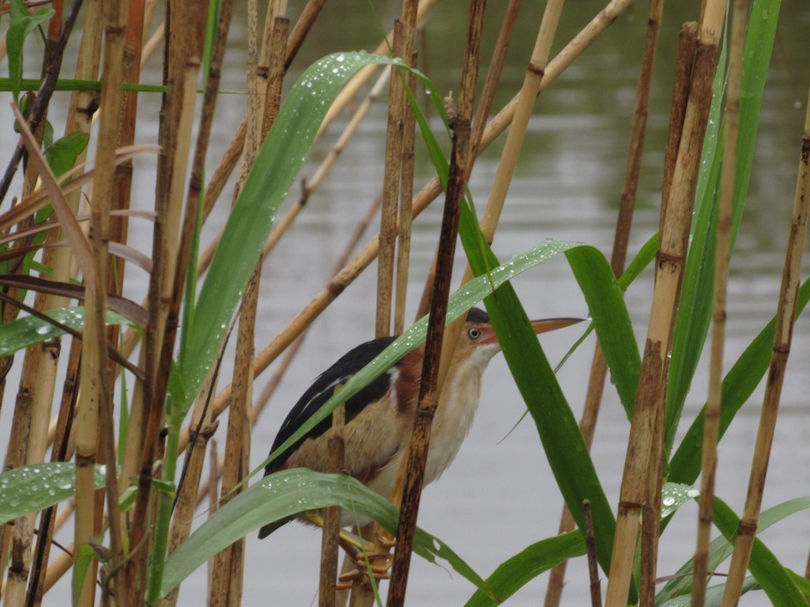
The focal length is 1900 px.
Guess how far the dry reed stalk at [237, 423] is from the lens.

about 124.5 cm

